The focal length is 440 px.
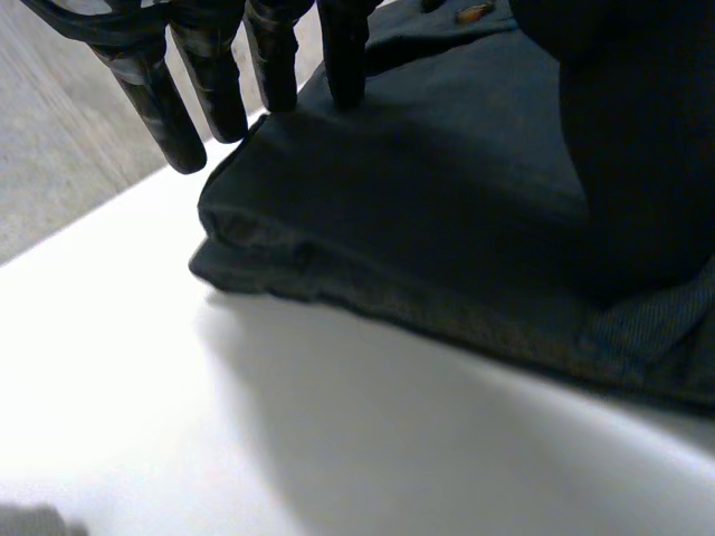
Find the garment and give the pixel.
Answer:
[448, 212]

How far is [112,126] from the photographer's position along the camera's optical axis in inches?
19.97

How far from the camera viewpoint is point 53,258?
0.439 meters

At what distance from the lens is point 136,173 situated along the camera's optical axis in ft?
1.752

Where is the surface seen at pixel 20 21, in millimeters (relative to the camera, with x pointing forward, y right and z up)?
(440, -341, 252)

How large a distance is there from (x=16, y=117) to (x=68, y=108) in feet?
0.161

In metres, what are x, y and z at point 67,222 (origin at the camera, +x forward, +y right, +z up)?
(0.502, -0.336, 0.057)

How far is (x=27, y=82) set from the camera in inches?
17.85

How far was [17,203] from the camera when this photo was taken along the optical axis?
0.471m

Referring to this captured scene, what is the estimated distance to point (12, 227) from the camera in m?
0.473

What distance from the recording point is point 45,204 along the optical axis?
48.6cm

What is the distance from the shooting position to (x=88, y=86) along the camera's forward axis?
485 millimetres
